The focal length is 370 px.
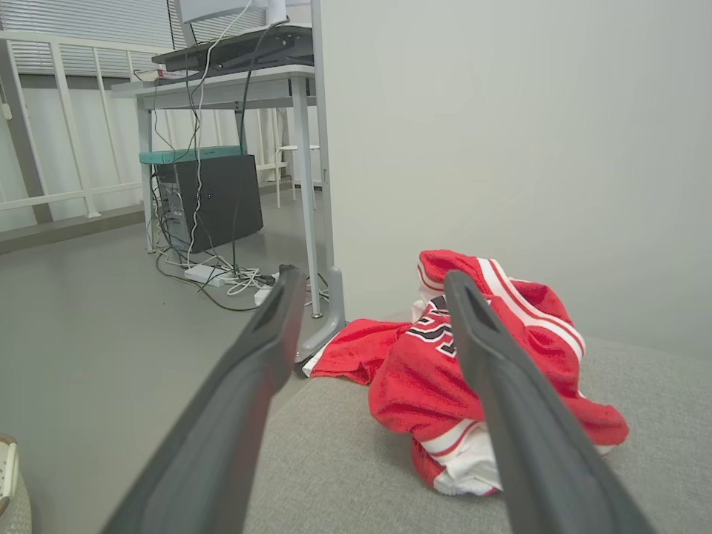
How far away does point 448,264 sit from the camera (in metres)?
0.333

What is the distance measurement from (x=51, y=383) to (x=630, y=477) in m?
1.398

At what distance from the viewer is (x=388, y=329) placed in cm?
43.7

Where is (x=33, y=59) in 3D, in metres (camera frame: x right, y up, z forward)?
(-1.717, 1.104, 1.953)

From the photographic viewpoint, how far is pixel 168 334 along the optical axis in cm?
129.5

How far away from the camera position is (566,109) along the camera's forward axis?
0.594 m

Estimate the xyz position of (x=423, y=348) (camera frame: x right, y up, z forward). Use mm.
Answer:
(49, -60, 263)

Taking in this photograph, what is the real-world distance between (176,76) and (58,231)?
1617 millimetres

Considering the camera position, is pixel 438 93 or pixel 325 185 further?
pixel 325 185

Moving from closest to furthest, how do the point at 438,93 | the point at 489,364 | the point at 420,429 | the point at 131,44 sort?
the point at 489,364, the point at 420,429, the point at 438,93, the point at 131,44

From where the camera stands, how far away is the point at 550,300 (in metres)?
0.279

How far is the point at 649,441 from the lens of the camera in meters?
0.267

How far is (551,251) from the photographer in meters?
0.683

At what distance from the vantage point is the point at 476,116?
26.92 inches

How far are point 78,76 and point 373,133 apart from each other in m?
2.290

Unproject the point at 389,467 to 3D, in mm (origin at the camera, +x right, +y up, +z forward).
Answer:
(26, -154, 278)

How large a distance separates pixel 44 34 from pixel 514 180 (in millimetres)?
2546

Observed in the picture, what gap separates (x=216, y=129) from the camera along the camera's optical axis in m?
2.442

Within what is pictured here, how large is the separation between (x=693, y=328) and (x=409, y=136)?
2.129ft

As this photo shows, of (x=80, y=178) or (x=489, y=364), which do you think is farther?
(x=80, y=178)

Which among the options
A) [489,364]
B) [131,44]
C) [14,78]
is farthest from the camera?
[131,44]

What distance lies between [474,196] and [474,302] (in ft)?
2.292

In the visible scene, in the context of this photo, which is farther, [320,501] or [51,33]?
[51,33]
